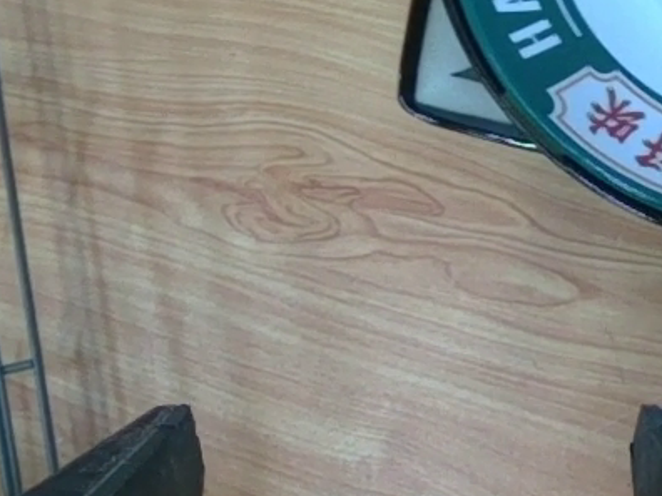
### What distance separates the spot at pixel (649, 273) from the camera?
Options: 92.2 centimeters | 53.8 centimeters | 31.4 centimeters
31.4 centimeters

### How far is the spot at pixel (119, 403) to the spot at pixel (351, 475)?
Options: 2.3 centimeters | 9.8 centimeters | 4.8 centimeters
9.8 centimeters

### Estimate the camera's range to the spot at pixel (355, 431).
Options: 35.8 centimeters | 72.5 centimeters
35.8 centimeters

### From where the camera stands, is the spot at pixel (432, 211) or the spot at pixel (47, 229) closer?
Options: the spot at pixel (432, 211) | the spot at pixel (47, 229)
the spot at pixel (432, 211)

### Quick one: depth of the spot at pixel (50, 431)?
Options: 21.3 centimeters | 41.8 centimeters | 161.4 centimeters | 82.1 centimeters
41.8 centimeters

